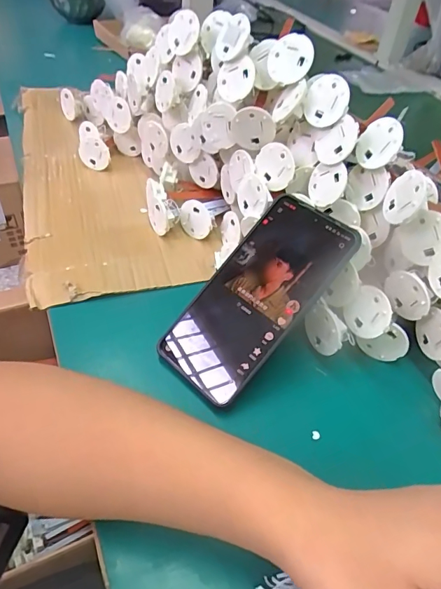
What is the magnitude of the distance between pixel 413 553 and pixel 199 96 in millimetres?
398

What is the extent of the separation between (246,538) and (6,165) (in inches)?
48.98

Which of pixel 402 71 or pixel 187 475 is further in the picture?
pixel 402 71

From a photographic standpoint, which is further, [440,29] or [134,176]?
[440,29]

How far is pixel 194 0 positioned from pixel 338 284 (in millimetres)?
590

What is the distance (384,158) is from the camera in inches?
12.76

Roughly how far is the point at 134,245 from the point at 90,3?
0.674 m

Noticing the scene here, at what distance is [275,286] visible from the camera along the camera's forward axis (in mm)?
319

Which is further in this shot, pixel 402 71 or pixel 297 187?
pixel 402 71

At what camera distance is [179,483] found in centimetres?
20.6

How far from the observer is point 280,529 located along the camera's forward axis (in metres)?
0.187

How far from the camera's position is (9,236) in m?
1.297

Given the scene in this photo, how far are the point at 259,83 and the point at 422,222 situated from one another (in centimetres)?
18.6

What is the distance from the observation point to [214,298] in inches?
13.07

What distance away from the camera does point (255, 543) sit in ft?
0.639

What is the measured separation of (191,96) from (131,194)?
12.6 centimetres

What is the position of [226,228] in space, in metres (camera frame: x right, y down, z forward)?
(0.006, -0.064, 0.417)

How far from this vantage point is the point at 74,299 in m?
0.369

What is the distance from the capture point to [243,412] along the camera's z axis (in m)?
0.310

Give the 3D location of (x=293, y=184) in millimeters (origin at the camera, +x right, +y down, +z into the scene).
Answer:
(63, -94, 368)

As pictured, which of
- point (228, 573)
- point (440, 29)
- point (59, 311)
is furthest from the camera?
point (440, 29)

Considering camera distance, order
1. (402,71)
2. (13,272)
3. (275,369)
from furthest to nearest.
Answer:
1. (13,272)
2. (402,71)
3. (275,369)

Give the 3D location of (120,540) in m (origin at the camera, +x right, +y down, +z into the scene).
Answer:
(-0.058, 0.141, 0.246)
